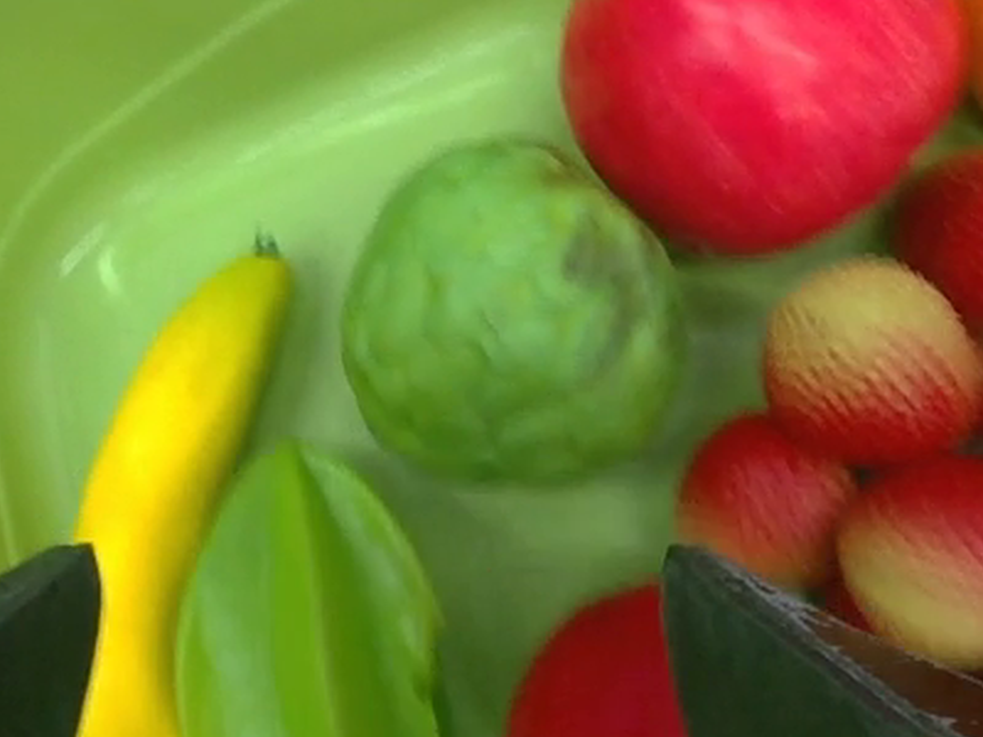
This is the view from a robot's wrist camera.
Q1. If a cover slid in from the right edge of the image, would the green guava be hidden before or after the red apple?
A1. After.

Q2. If the robot finishes with the banana and moves on to the red apple, is its sideways motion in the image to the right or left?
A2. Right.

Q3. For a vector drawn from the green starfruit to the banana in image coordinates, does its horizontal component point right or left?
A3. Left.

Q4. If a spotlight sweeping sideways lit the green starfruit first and then the green guava, which way was it moving, left or right?
A4. Right.

